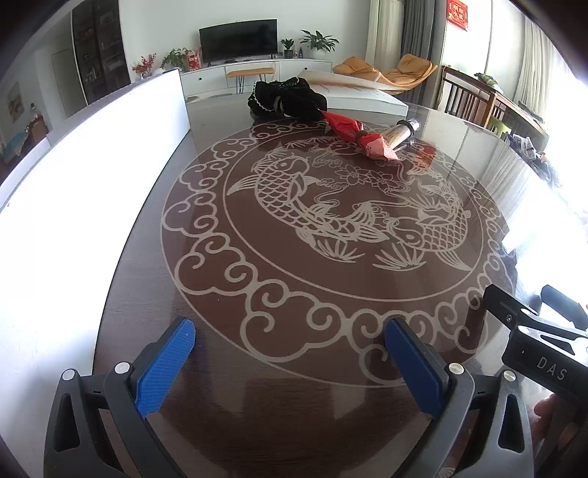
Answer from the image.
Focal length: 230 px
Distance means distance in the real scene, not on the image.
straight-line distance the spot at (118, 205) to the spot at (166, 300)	3 in
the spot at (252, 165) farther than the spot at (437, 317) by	4 in
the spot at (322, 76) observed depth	13 in
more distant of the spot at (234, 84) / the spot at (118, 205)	The spot at (234, 84)
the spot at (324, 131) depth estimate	10 in
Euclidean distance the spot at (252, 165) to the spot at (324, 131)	5 in
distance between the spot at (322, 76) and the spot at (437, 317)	17 in
